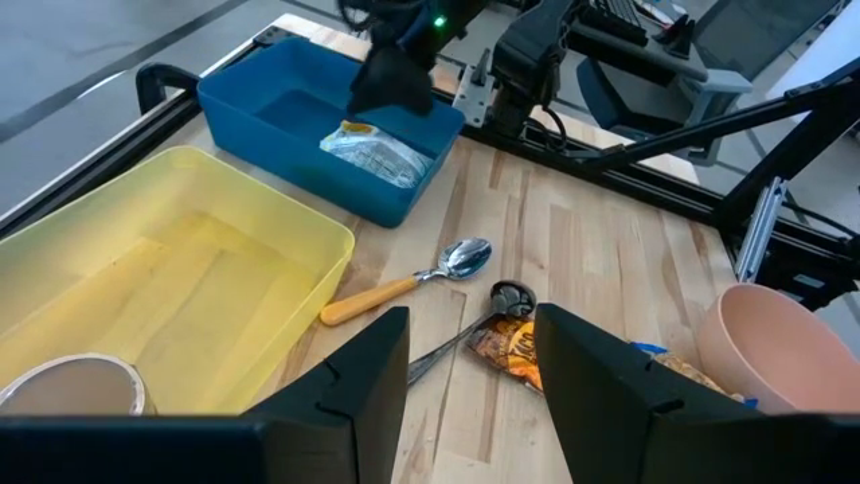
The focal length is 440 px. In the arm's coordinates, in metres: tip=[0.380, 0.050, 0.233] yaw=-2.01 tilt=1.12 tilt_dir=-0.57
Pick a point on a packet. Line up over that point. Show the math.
Packet: pixel (378, 152)
Going straight down, the gripper lands: below the image
Offset right in the image: about -0.021 m
Offset up in the image: about 0.332 m
Image right, in the arm's axes = (cos(yaw), sin(yaw)) = (cos(-2.01), sin(-2.01)) = (-0.425, -0.905)
Image up, in the arm's axes = (-sin(yaw), cos(yaw)) = (0.905, -0.425)
Move = offset right * image right + offset up * image up = -0.021 * (-0.425, -0.905) + 0.332 * (0.905, -0.425) = (0.309, -0.122) m
New position = tip + move = (0.380, 0.050) + (0.309, -0.122) = (0.689, -0.072) m
Length of the move = sqrt(0.309^2 + (-0.122)^2) = 0.332 m
Lined up to begin with (within 0.02 m)? 0.332 >= 0.02, so no
